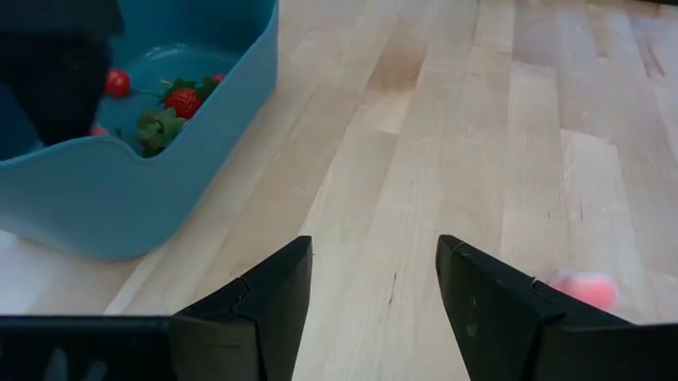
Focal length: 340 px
> Camera-to-surface at (x=191, y=49) range in cm?
37.2 cm
> Camera-to-surface at (x=129, y=278) range in cm?
22.6 cm
> Camera-to-surface at (x=213, y=55) range in cm?
36.9 cm
